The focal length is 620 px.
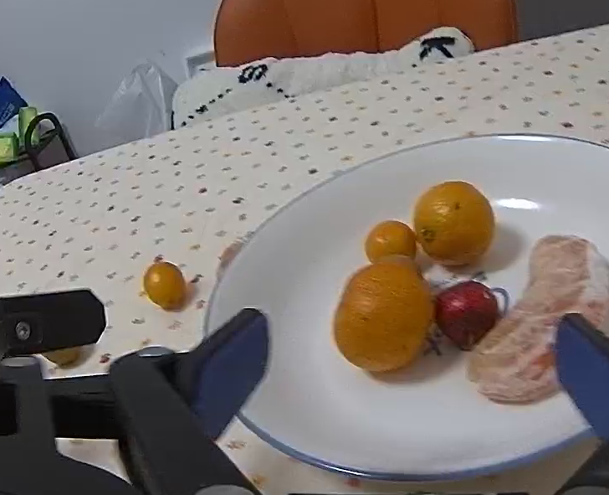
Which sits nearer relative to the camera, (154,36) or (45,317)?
(45,317)

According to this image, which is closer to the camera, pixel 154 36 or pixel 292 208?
pixel 292 208

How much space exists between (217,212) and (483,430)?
0.875 ft

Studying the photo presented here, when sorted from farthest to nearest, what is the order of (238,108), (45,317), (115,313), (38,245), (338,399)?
(238,108) > (38,245) > (115,313) > (338,399) > (45,317)

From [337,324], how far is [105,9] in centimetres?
179.3

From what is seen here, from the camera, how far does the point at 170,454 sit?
2.77 inches

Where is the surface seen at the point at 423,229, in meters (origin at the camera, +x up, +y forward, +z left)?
(0.008, 0.280, -0.054)

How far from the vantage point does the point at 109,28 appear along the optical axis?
5.858ft

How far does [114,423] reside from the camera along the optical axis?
8.9 centimetres

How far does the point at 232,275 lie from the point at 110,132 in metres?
1.513

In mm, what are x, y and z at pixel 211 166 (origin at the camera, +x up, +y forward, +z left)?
(65, 504, 77)

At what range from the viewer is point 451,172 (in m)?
0.318

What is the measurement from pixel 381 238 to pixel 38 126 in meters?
1.865

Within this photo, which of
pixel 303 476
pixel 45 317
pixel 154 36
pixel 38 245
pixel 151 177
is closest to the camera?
pixel 45 317

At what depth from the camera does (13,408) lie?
86mm

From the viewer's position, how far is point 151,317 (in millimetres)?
349

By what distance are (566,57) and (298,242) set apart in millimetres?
303

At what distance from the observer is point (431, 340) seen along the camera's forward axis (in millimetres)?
256

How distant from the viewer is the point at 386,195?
1.064ft

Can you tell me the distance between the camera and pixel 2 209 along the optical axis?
58.7 centimetres

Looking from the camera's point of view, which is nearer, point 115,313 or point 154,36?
point 115,313

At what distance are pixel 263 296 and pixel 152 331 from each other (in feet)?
0.283

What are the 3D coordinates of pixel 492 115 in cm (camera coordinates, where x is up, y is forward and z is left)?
(9.2, 41.7, -13.1)
